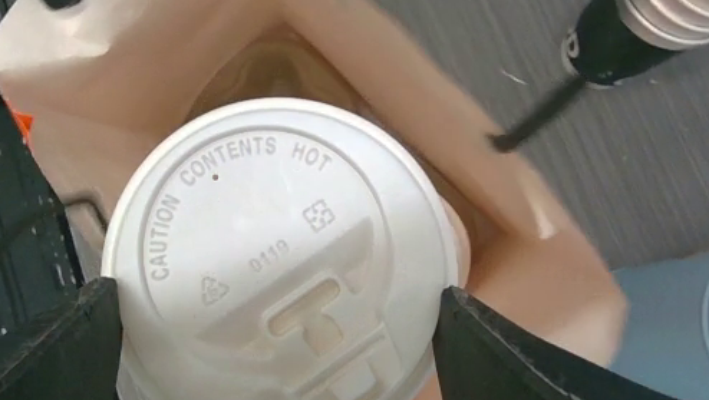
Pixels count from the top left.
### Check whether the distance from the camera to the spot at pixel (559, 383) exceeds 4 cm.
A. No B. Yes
B

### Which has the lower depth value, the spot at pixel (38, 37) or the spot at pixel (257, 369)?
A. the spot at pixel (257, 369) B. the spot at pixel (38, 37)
A

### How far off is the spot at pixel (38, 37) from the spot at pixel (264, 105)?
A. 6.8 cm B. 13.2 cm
B

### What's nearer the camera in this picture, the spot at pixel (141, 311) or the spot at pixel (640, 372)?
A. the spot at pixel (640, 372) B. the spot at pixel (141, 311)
B

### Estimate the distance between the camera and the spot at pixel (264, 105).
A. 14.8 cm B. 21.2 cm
A

